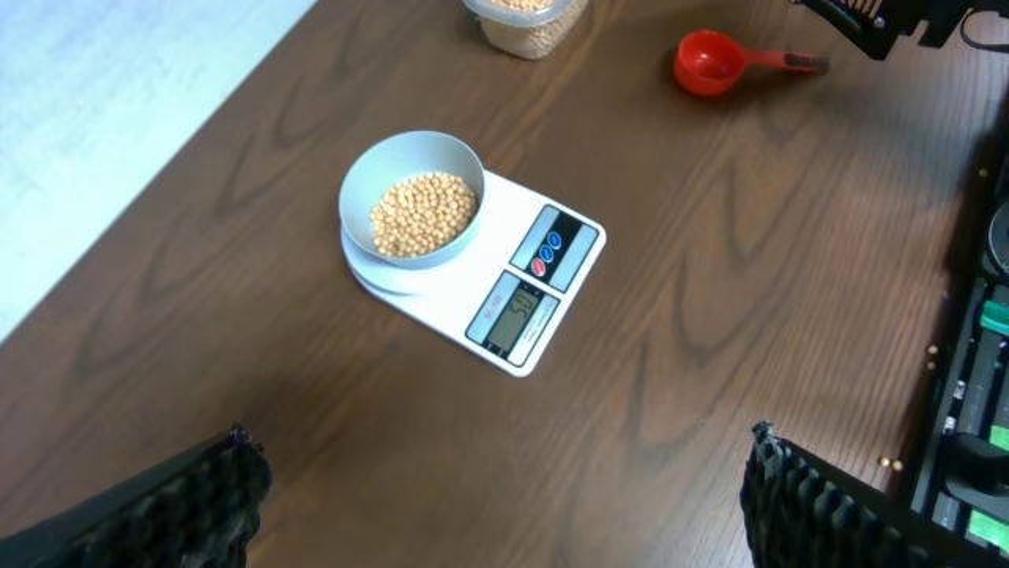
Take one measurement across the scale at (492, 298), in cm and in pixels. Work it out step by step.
Physical span ≈ 15.0 cm
Edges: (424, 323), (506, 180)
Span in the image = sqrt((506 - 424)^2 + (323 - 180)^2) = 165 px
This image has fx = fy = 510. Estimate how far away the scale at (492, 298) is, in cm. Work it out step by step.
Depth = focal length * physical span / span in the image = 510 * 15.0 / 165 = 46.4 cm
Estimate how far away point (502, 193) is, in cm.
46.7
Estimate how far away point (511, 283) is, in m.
0.435
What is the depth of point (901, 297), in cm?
41.8
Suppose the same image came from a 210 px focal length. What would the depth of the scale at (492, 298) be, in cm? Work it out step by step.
Depth = focal length * physical span / span in the image = 210 * 15.0 / 165 = 19.1 cm
